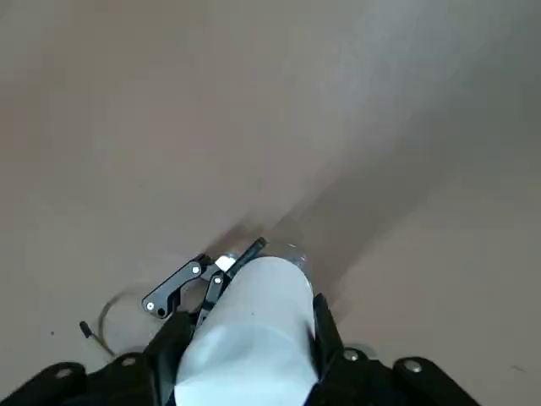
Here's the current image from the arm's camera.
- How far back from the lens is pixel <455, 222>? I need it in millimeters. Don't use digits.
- Two hundred eighty-five millimetres.
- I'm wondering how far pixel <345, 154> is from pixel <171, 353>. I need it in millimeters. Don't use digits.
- Two hundred twenty-two millimetres.
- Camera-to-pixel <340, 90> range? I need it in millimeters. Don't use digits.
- Two hundred eighty-seven millimetres.
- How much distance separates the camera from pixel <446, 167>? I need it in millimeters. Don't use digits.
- Two hundred eighty-two millimetres.
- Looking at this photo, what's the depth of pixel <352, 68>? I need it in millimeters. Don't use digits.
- Two hundred eighty-four millimetres.
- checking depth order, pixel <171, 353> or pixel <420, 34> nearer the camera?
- Pixel <171, 353>.
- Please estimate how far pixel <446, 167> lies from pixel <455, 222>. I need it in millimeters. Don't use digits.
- Forty-nine millimetres.
